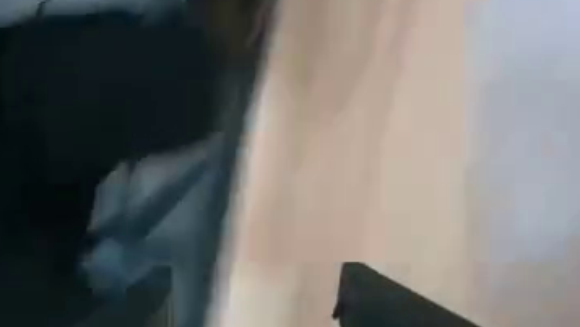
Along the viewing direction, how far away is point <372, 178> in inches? 8.0
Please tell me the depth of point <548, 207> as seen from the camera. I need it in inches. 6.6
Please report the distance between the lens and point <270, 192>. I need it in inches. 9.0
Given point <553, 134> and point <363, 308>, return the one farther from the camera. point <553, 134>
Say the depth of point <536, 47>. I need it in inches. 7.3
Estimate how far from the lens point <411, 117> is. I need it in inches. 8.0
